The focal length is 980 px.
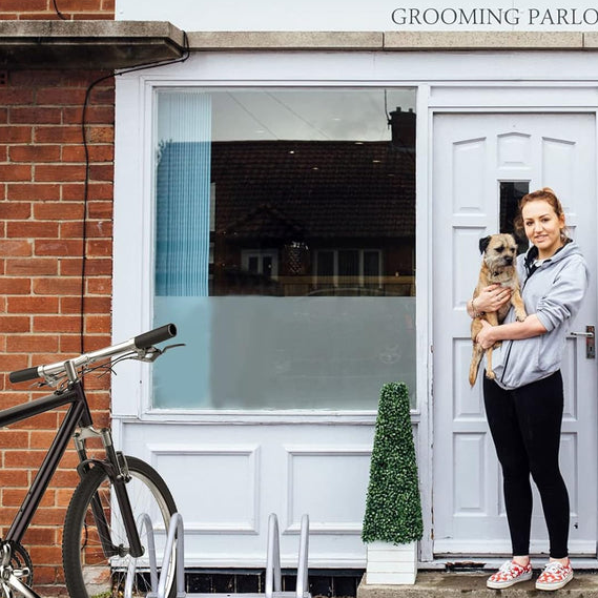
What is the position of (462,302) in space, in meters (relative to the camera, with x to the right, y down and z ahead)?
(0.87, 0.02, 5.19)

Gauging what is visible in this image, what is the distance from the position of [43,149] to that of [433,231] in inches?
84.2

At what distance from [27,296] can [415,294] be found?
2072mm

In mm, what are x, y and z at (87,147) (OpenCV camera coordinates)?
(-1134, -813, 5288)

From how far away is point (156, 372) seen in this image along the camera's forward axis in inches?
211

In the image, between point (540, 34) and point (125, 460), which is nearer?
point (125, 460)

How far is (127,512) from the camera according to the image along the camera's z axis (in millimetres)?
4288

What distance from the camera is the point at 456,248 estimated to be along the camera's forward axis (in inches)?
205

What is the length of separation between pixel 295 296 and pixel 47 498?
170 cm

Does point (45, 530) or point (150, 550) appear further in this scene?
point (45, 530)

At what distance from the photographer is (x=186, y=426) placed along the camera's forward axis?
17.2 feet

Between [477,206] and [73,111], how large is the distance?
2230 mm

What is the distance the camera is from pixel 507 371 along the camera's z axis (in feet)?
15.0

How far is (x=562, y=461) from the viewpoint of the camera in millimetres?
5109

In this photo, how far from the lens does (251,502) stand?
17.1ft

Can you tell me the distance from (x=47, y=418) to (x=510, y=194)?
273 cm

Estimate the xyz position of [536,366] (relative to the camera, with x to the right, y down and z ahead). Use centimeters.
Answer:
(109, 31, 450)

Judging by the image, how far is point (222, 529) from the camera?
5.19m

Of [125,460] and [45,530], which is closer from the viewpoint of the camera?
[125,460]

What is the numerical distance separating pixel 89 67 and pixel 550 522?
130 inches

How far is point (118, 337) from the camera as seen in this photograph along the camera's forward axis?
527 cm
